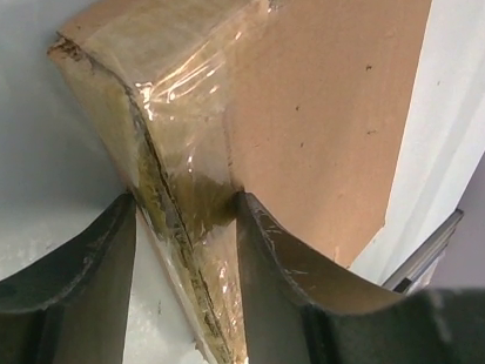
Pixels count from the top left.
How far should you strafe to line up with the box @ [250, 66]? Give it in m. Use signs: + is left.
-0.017
